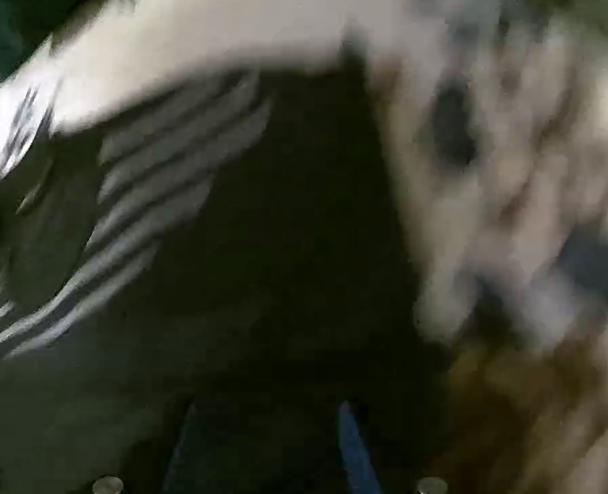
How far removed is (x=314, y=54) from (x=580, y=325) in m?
0.17

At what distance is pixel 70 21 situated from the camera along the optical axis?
0.959 ft

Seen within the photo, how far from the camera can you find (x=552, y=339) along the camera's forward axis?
0.434ft

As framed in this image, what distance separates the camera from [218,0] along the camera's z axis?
0.23 meters

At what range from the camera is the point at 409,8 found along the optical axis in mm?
176

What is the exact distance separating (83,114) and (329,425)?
259 millimetres

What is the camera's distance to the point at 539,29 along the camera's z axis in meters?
0.15

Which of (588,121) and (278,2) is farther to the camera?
(278,2)

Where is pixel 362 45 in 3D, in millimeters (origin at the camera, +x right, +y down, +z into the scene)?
(29, -97, 182)

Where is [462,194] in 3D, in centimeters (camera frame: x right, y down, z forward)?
(6.3, -2.2, 15.5)

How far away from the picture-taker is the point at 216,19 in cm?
22.6

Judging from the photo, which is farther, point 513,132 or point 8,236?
point 8,236

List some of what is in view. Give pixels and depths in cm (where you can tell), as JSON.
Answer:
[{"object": "blanket", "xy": [576, 219], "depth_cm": 13.5}, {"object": "shirt", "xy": [258, 219]}]

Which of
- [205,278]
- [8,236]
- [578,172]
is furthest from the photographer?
[8,236]

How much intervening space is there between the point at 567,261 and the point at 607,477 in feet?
0.29

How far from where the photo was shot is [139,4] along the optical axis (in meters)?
0.26

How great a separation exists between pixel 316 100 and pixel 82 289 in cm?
16.6

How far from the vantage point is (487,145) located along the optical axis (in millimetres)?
154
